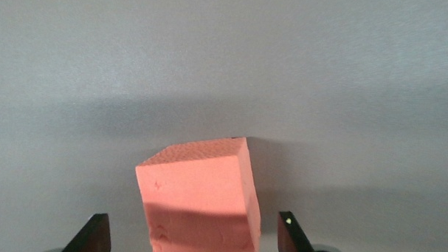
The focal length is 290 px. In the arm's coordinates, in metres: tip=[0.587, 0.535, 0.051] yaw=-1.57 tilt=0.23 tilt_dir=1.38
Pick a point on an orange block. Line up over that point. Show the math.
Orange block: pixel (201, 203)
Spot straight below the gripper: (194, 216)
Gap right in the image: about 0.007 m
Gap up in the image: about 0.011 m
Image right, in the arm's axes = (cos(yaw), sin(yaw)) = (cos(-1.57), sin(-1.57)) = (0.001, -1.000)
Image up, in the arm's axes = (-sin(yaw), cos(yaw)) = (1.000, 0.001)
Move = gap right * image right + gap up * image up = 0.007 * (0.001, -1.000) + 0.011 * (1.000, 0.001) = (0.011, -0.007) m
Target = tip + move = (0.587, 0.535) + (0.011, -0.007) = (0.598, 0.528) m
Distance to move = sqrt(0.011^2 + (-0.007)^2) = 0.013 m
Lined up before the move (within 0.02 m)? 0.013 < 0.02, so yes
